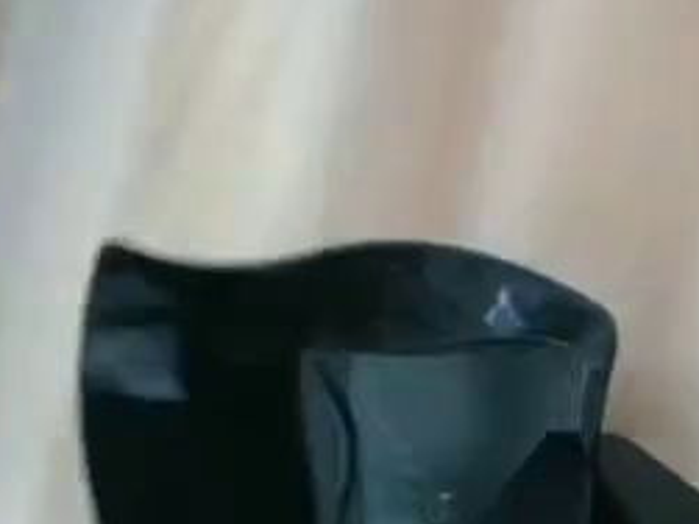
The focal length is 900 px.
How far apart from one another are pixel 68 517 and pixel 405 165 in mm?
103

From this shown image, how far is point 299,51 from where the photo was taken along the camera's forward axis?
0.204 meters

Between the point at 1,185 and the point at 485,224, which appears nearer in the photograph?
the point at 485,224

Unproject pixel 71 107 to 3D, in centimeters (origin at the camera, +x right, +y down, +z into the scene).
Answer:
(-6.3, -3.5, 22.7)

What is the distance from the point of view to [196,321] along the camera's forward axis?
13.8 cm

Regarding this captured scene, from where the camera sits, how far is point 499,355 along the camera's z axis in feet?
0.380

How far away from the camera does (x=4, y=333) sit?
21.9 centimetres

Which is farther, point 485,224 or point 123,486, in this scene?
point 485,224

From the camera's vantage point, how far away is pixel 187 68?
0.215 m

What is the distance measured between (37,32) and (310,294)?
14.0cm

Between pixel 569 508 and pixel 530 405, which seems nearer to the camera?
pixel 569 508

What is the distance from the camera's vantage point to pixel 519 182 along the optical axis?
17.5 cm

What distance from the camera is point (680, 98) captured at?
0.542 ft

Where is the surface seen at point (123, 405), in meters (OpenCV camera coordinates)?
(-0.033, 0.022, 0.143)

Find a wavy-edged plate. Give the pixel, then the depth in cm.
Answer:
[321, 433], 12.4 cm

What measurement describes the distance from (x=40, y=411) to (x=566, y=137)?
0.128 meters

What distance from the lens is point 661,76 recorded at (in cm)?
16.8

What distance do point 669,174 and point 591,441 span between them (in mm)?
80
